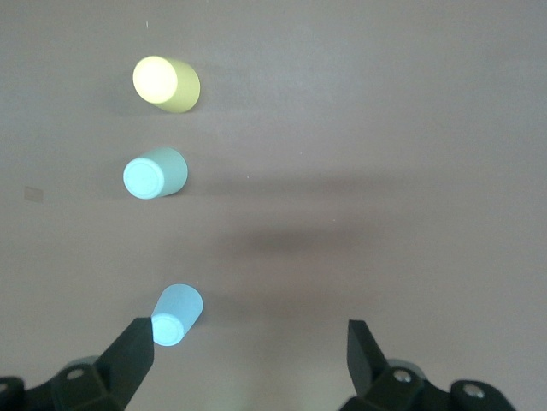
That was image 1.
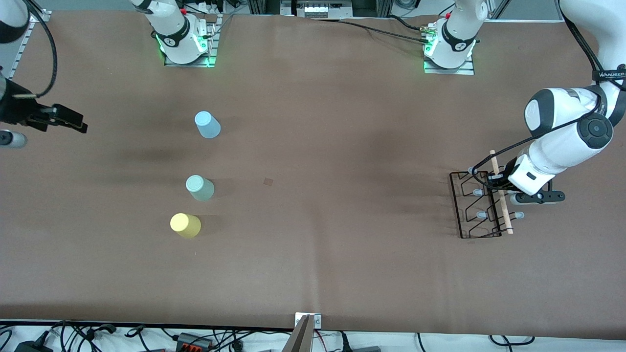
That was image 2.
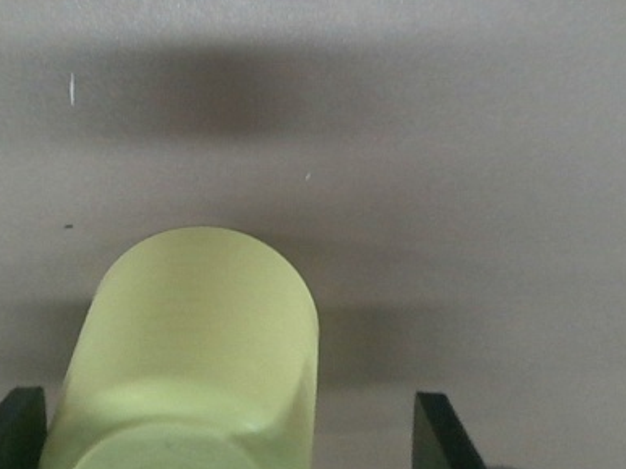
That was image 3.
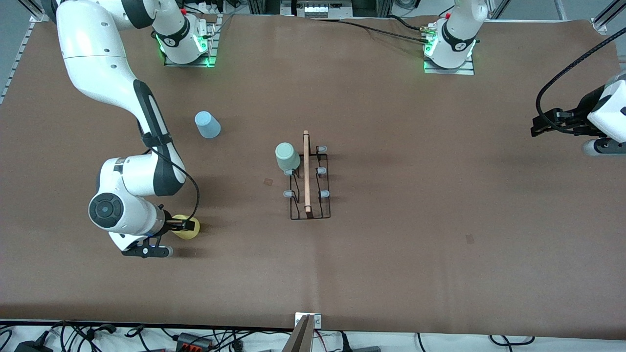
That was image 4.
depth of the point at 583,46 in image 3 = 19.6 centimetres
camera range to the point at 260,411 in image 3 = 13.6 centimetres
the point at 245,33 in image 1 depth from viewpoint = 47.6 centimetres
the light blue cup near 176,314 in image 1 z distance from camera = 50.4 centimetres
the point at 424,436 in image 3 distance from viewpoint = 14.2 centimetres
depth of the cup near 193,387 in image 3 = 13.3 centimetres
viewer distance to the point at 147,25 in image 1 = 47.6 centimetres
